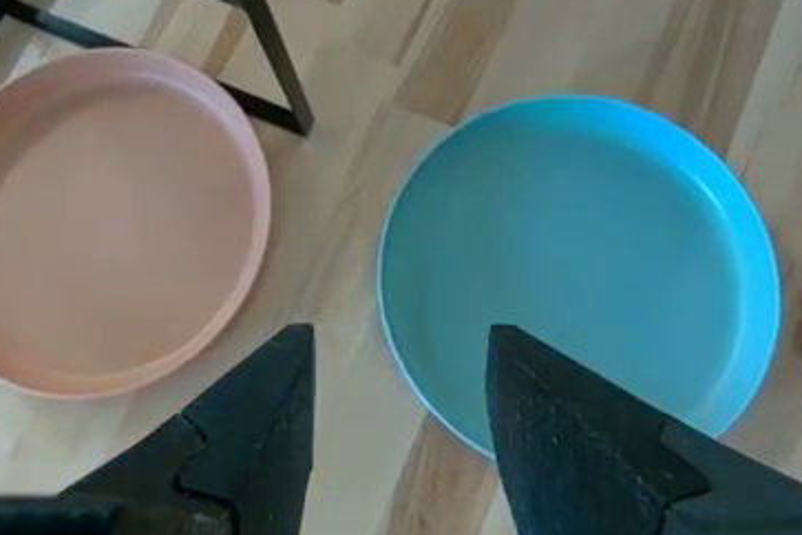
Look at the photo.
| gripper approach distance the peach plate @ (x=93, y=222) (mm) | 268 |
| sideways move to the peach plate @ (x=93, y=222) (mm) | left by 147 |
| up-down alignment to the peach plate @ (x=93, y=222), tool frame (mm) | down by 71 |
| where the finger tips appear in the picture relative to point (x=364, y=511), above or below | above |
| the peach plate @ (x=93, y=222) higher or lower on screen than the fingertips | higher |
